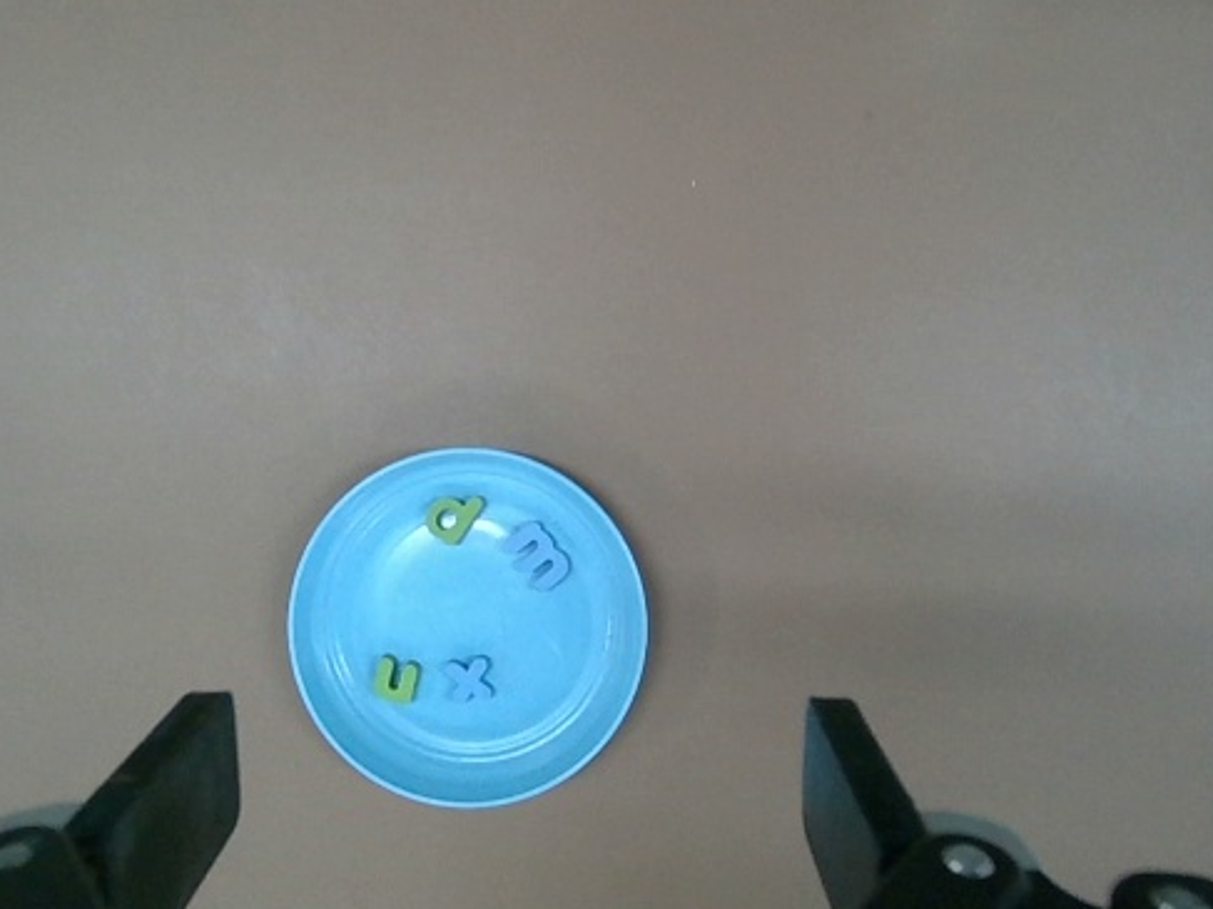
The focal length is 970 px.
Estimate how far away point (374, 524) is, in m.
0.549
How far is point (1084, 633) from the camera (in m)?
0.554
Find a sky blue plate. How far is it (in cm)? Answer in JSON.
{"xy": [464, 631], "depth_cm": 55.5}
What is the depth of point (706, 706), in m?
0.556
